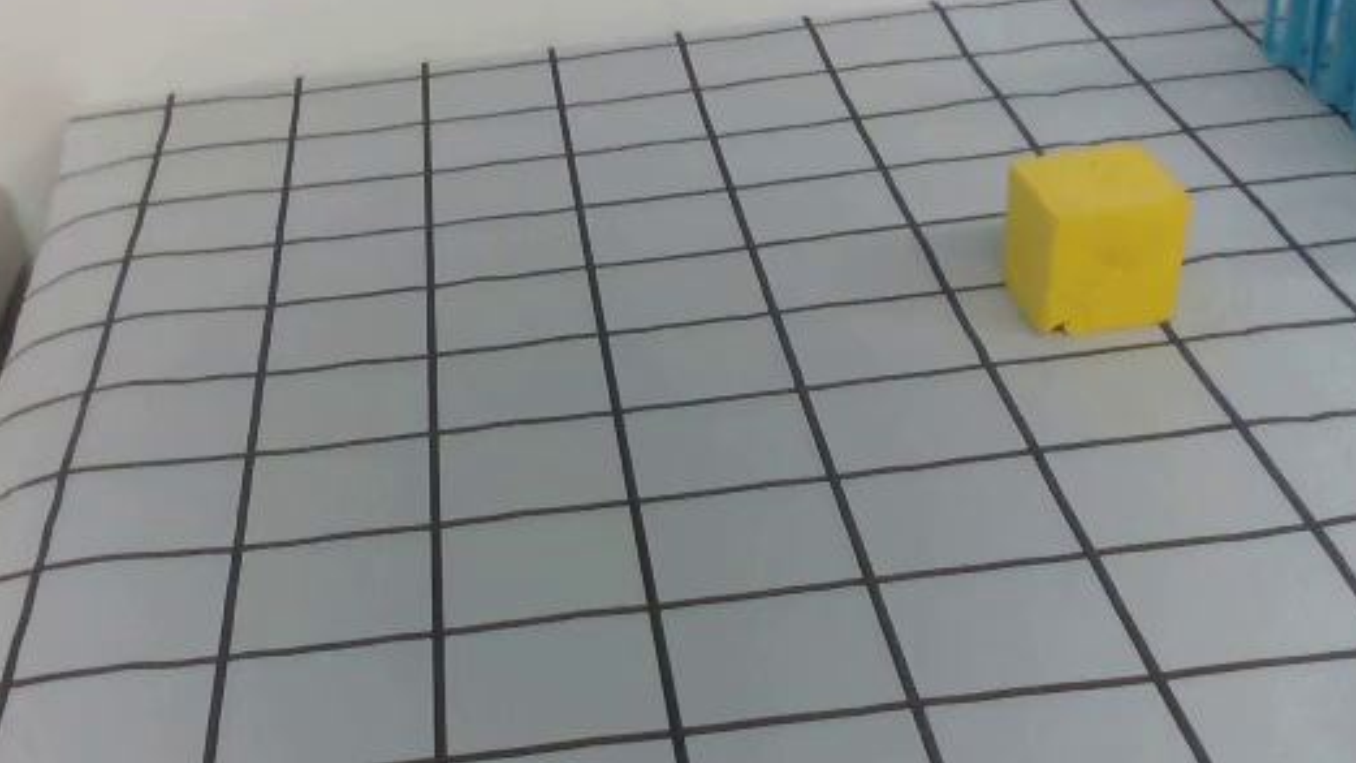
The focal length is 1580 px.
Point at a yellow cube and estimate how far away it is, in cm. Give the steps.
Location: (1099, 235)
Endpoints: (1097, 147), (1097, 332)
Size in the image = 332 - 147 = 185 px
True size: about 5.1 cm
Distance = focal length * true size / size in the image = 1580 * 5.1 / 185 = 43.6 cm
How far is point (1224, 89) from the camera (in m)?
0.559
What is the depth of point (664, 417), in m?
0.433
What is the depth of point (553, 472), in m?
0.419
